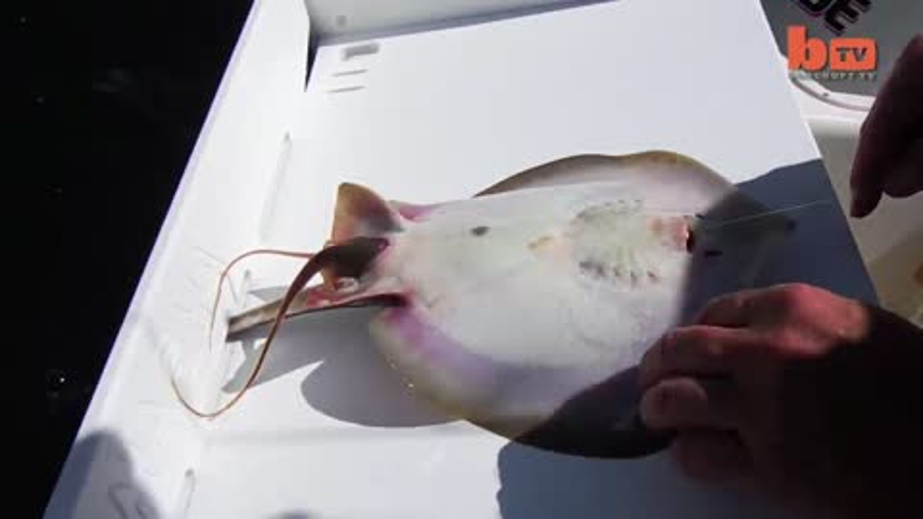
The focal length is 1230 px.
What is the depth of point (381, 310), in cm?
88.8
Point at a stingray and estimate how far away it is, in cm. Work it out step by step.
Location: (539, 289)
Edges: (233, 335), (787, 231)
Size in pixels = √((787 - 233)² + (335 - 231)²) = 564 px
Actual size ≈ 40.0 cm
Depth = focal length · actual size / size in pixels = 1230 · 40.0 / 564 = 87.2 cm
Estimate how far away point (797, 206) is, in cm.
89.6
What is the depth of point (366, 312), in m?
0.90
